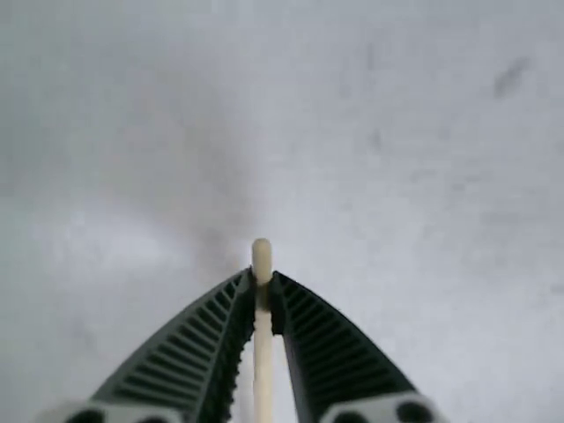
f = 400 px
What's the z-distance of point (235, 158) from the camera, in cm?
The camera is 12.6 centimetres from point (235, 158).

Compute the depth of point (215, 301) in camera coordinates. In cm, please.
Looks like 10.9 centimetres.

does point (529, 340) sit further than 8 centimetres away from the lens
yes

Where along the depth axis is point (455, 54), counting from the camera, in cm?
Roughly 11.2 centimetres.

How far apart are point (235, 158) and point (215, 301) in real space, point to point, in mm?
About 45 millimetres.

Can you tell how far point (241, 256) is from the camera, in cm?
14.3 centimetres or so.

